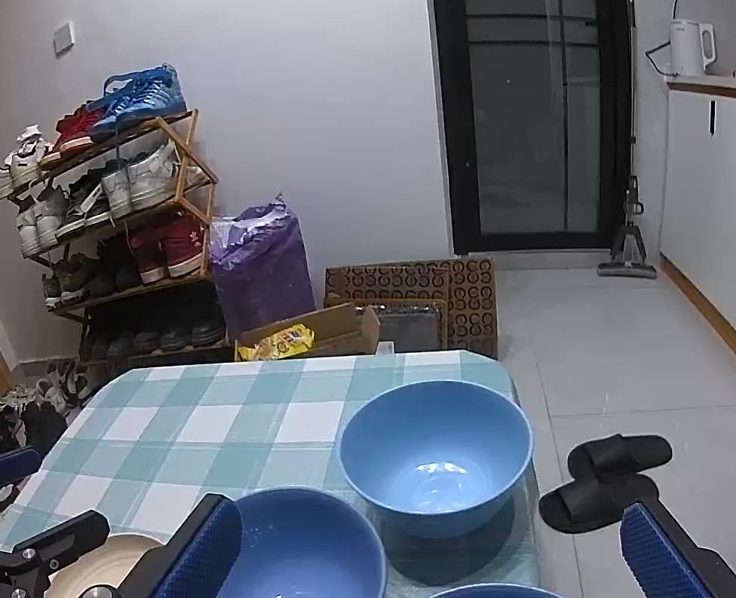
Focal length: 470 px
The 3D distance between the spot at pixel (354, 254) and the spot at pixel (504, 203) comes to 2.8 ft.
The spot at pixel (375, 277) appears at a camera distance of 4.4 ft.
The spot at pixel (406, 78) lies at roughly 3.7 ft from the camera.
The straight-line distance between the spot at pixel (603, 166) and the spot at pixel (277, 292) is 4.7 ft.
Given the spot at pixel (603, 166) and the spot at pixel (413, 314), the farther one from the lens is the spot at pixel (603, 166).
